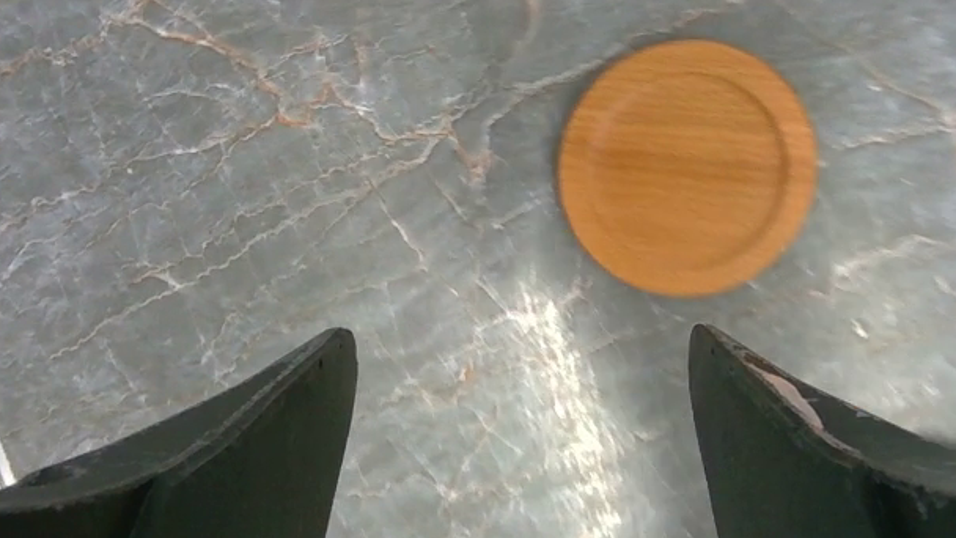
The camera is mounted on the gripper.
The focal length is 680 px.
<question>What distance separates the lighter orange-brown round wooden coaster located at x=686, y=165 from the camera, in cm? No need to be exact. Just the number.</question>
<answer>24</answer>
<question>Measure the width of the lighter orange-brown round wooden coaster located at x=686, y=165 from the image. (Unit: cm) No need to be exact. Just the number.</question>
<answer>9</answer>
